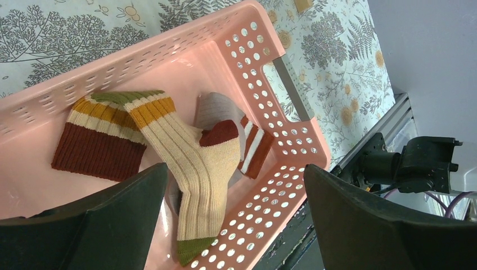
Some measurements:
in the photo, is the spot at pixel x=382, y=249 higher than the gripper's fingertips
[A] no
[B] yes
[A] no
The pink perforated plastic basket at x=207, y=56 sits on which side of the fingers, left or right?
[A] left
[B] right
[A] left
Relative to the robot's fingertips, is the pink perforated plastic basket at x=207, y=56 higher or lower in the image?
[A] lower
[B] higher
[B] higher
